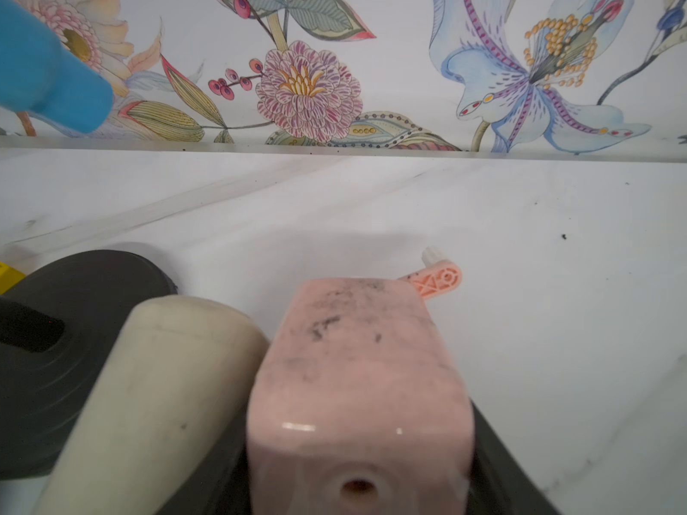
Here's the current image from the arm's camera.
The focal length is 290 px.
In the wrist cam view, is the cream sharpener near <170, 378> up or down from where the gripper points, and by how much? Answer in a sentence.
=> Seen from the wrist camera, the cream sharpener near <170, 378> sits off the gripper axis vertically, at 23 mm up.
Is it a move to the right to line the TCP up with the cream sharpener near <170, 378>? True or false?
=> false
